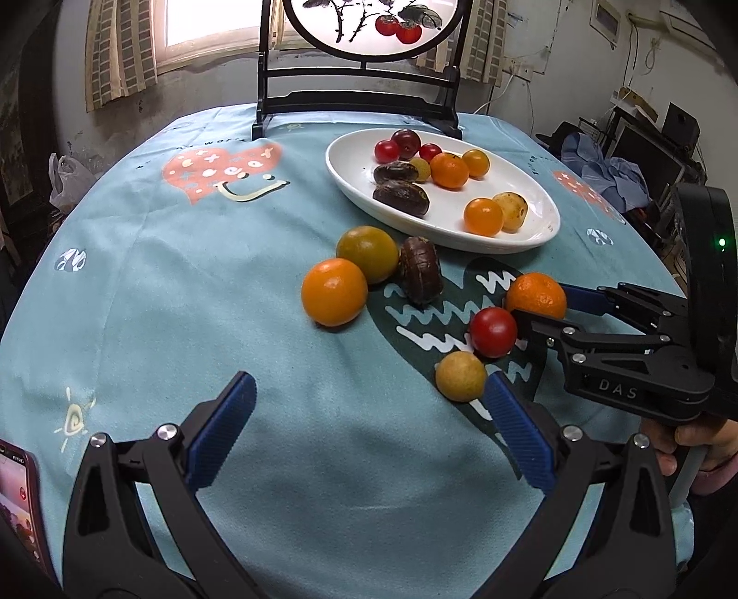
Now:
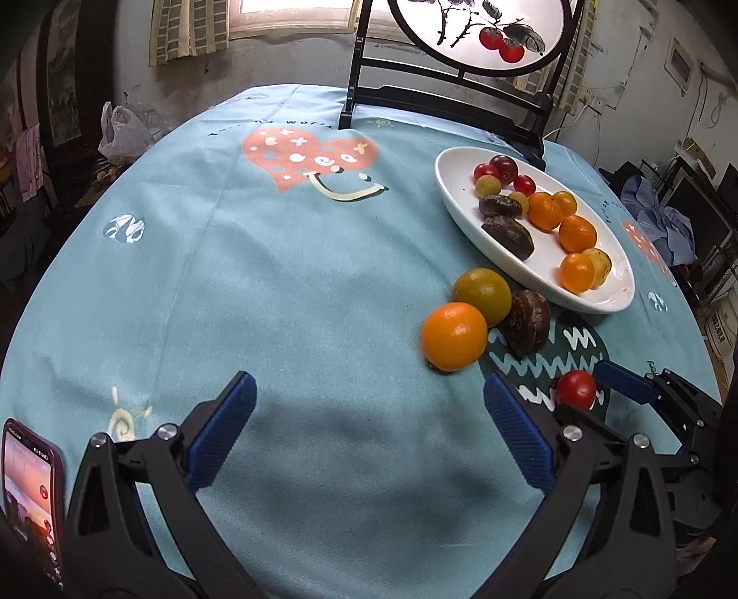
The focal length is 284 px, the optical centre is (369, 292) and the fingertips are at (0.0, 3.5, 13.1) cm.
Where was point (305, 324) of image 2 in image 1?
[206, 306]
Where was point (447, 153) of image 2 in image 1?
[344, 138]
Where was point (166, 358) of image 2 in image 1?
[105, 354]
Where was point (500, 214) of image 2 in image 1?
[391, 179]
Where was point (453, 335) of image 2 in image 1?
[327, 288]
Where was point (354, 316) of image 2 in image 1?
[248, 294]
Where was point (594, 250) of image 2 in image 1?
[504, 194]
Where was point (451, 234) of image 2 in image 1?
[347, 209]
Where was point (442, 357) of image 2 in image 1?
[320, 311]
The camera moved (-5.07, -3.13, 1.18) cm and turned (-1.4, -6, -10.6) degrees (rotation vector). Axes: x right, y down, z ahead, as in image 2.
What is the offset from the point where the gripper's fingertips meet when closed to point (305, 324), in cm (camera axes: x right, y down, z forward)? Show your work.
Same point in image 1: (206, 306)
Lens distortion: too large to triangulate
Depth by eye ≈ 16.0 cm
Right of the camera = (x - centre x) · depth / focal length = (305 - 369) · 16.0 / 284 = -3.6 cm
Down from the camera = (y - centre y) · depth / focal length = (324 - 292) · 16.0 / 284 = 1.8 cm
Offset = (right, down, depth) - fingertips = (-3.6, 1.8, 16.0) - (0.0, 3.5, 13.1) = (-3.6, -1.7, 2.9) cm
Would closing now pinch that exact spot? no
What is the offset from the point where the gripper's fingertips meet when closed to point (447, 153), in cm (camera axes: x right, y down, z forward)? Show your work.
Same point in image 1: (344, 138)
Lens distortion: too large to triangulate
Depth by eye ≈ 27.4 cm
Right of the camera ≈ 8.5 cm
Down from the camera ≈ -15.1 cm
Offset = (right, down, depth) - fingertips = (8.5, -15.1, 27.4) - (0.0, 3.5, 13.1) = (8.5, -18.6, 14.3) cm
Would closing now pinch that exact spot? no
